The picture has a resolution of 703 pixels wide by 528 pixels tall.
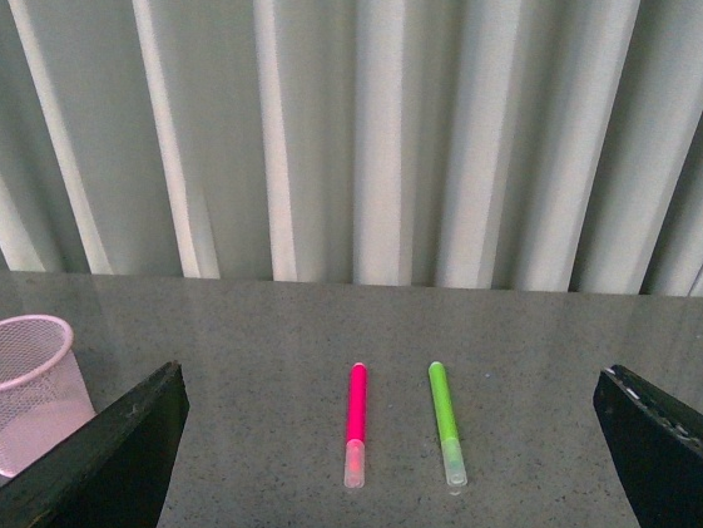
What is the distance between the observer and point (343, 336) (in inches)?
22.06

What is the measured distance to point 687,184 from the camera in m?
0.589

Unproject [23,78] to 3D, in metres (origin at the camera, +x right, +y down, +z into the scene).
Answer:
(-0.386, -0.218, 0.575)

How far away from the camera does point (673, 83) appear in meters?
0.516

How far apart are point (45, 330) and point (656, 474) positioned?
0.424m

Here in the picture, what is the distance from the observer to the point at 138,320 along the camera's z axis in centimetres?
58.5

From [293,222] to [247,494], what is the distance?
1.083ft

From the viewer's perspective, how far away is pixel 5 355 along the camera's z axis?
1.296ft

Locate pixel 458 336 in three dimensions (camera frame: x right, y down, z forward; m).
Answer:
(0.119, 0.082, 0.563)

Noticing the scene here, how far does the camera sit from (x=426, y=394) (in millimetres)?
477

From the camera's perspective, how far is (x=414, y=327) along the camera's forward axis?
578mm

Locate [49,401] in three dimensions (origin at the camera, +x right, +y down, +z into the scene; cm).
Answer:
(-22.5, 10.3, 36.3)

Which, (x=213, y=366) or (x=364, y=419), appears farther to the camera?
(x=213, y=366)

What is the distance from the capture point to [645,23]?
1.683 ft

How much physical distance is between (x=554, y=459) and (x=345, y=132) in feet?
1.356

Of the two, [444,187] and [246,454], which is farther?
[444,187]

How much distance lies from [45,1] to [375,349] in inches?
19.24

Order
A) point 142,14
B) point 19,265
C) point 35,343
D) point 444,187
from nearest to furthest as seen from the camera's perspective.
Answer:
point 35,343 < point 142,14 < point 444,187 < point 19,265

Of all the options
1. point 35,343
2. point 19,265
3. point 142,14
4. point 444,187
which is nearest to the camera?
point 35,343

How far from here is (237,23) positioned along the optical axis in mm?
539

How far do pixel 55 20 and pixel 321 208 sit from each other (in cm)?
34.7

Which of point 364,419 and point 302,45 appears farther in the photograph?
point 302,45

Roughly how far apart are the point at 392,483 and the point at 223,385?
0.193m
